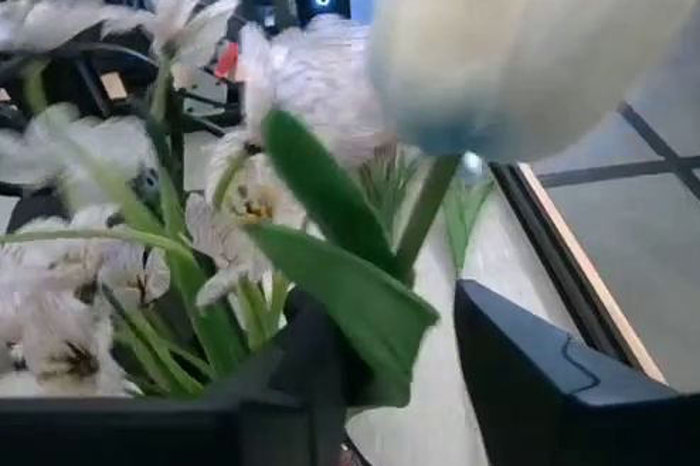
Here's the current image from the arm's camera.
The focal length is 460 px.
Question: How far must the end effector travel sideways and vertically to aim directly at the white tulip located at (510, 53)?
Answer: It needs 0.9 centimeters to the right and 5.6 centimeters up.

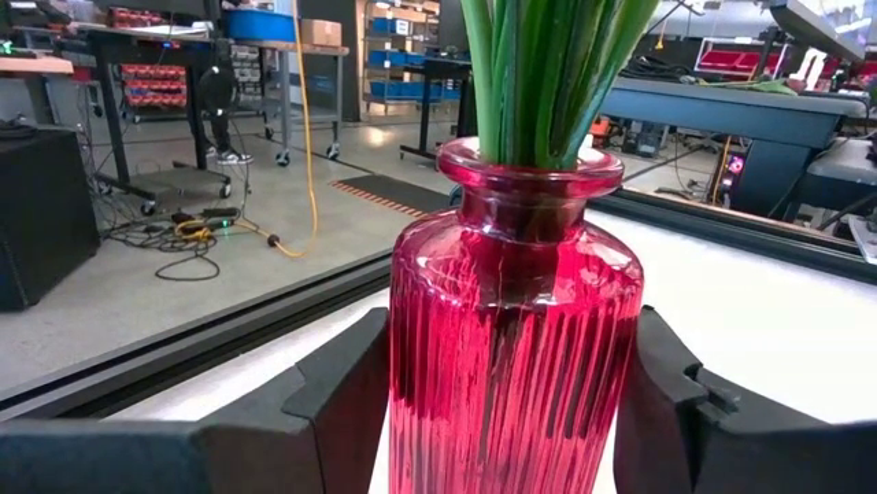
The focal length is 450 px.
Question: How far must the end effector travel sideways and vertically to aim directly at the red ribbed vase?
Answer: It needs 0.4 centimeters to the right and 2.0 centimeters up.

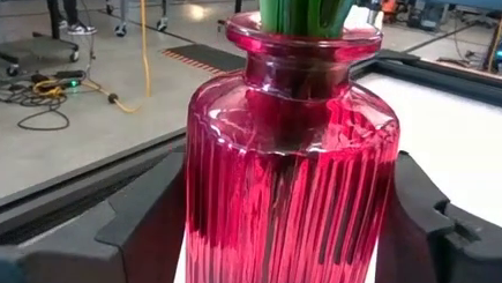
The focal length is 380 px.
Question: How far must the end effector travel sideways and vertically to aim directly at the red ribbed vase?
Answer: It needs 0.4 centimeters to the right and 2.0 centimeters up.

